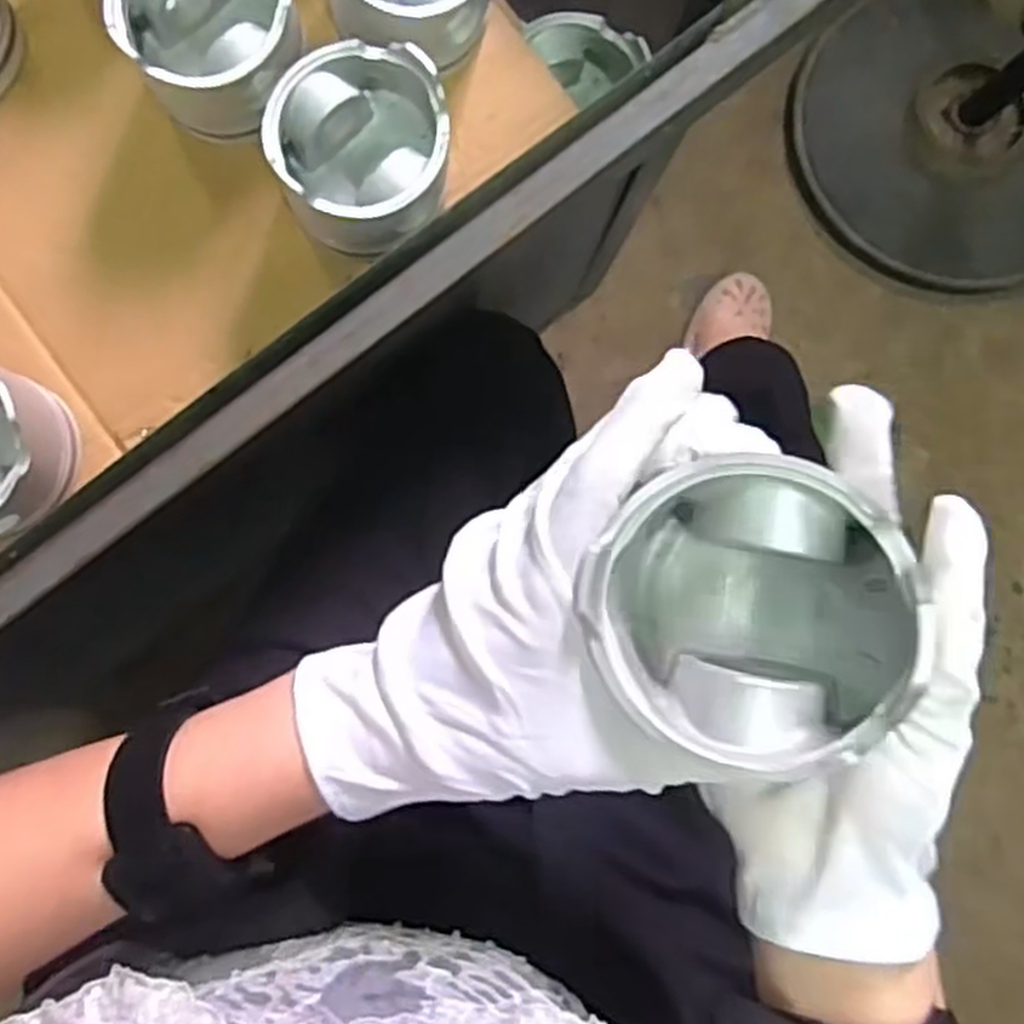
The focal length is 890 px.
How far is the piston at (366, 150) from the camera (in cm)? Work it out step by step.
Opposite edges: (354, 40), (355, 257)
Actual size ~ 11.5 cm
Size in the image = sqrt((355 - 354)**2 + (257 - 40)**2) = 217 px
Distance from the camera = focal length * actual size / size in the image = 890 * 11.5 / 217 = 47.2 cm
